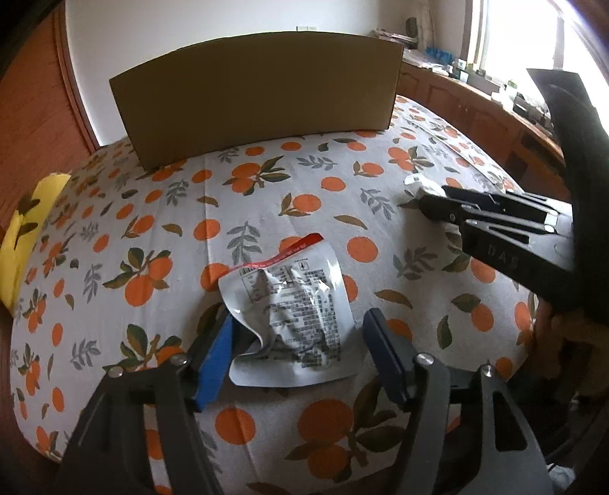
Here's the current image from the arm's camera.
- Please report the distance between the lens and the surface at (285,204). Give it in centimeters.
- The depth is 17.4 centimeters.
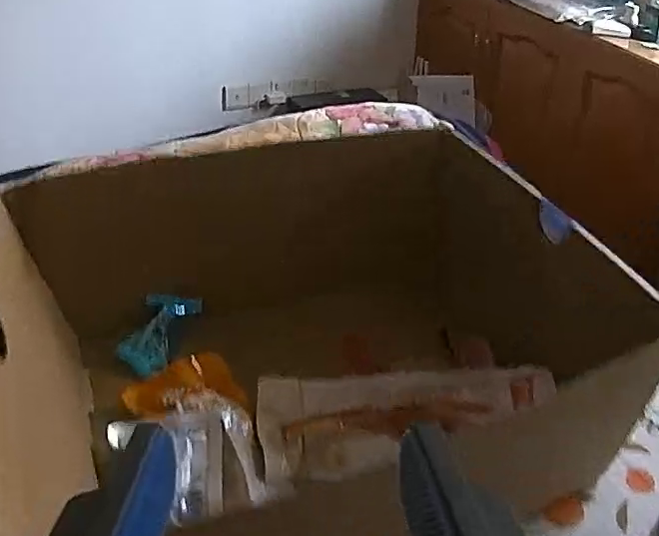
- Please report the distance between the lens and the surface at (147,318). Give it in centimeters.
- The depth is 40.1 centimeters.
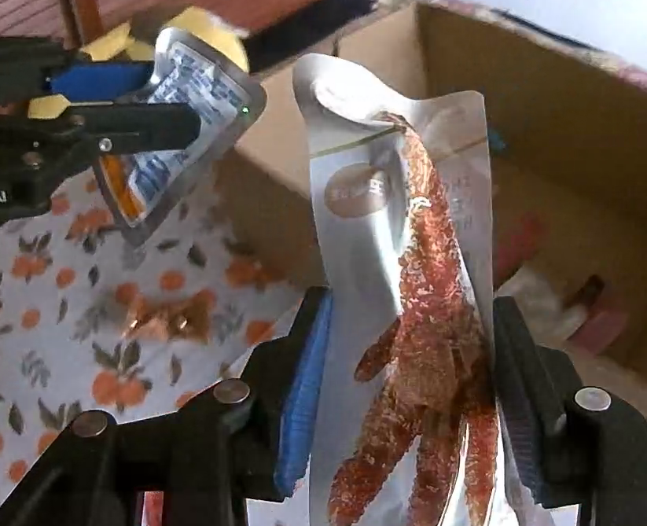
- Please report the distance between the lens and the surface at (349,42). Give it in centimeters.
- The depth is 34.4 centimeters.
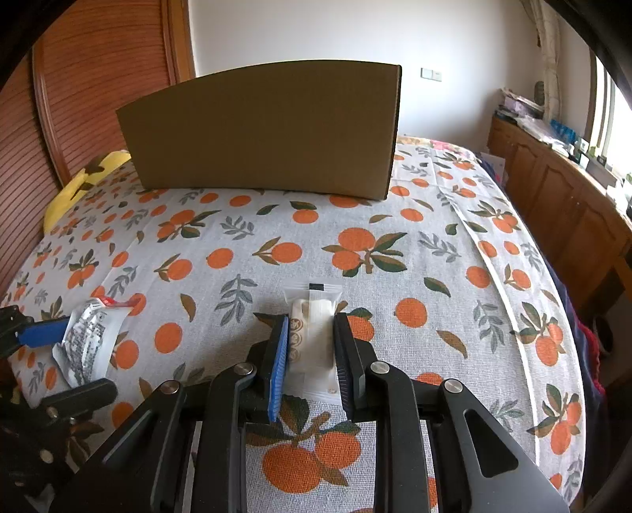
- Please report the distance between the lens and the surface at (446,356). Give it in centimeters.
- The depth is 11.0 centimeters.
